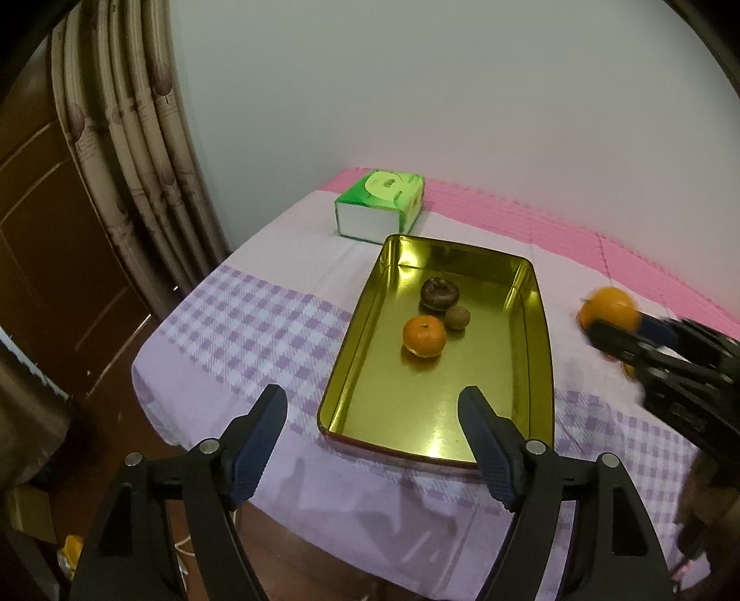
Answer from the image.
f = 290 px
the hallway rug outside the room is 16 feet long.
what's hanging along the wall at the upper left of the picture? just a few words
a long patterned curtain

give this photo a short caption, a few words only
robot grippers at a table with fruit

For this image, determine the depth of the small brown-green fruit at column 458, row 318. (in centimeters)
around 28.0 centimeters

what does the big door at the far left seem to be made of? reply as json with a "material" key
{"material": "wood"}

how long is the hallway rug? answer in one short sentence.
the hallway rug is 16 feet long.

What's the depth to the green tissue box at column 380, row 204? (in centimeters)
around 35.1 centimeters

